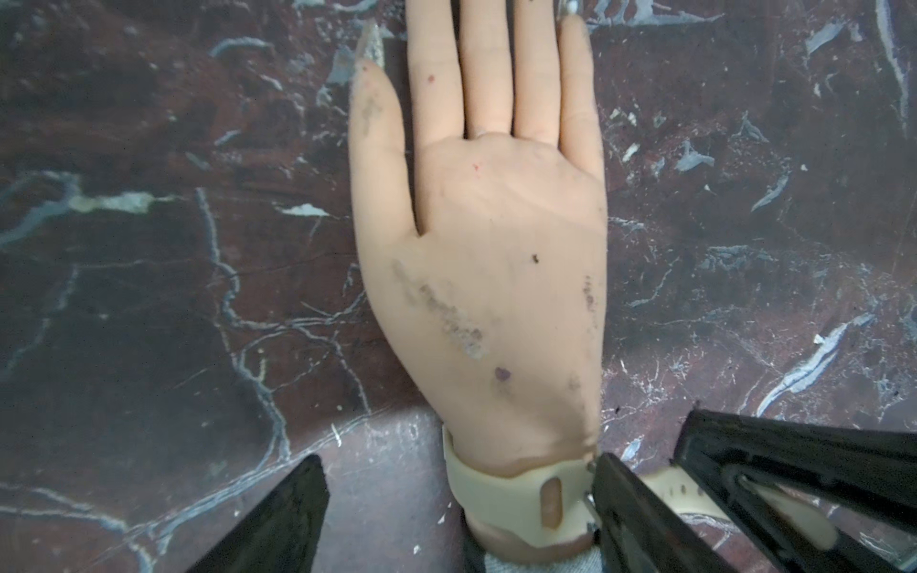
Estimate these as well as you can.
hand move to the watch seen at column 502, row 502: Right 1.4 cm / down 1.1 cm / back 0.3 cm.
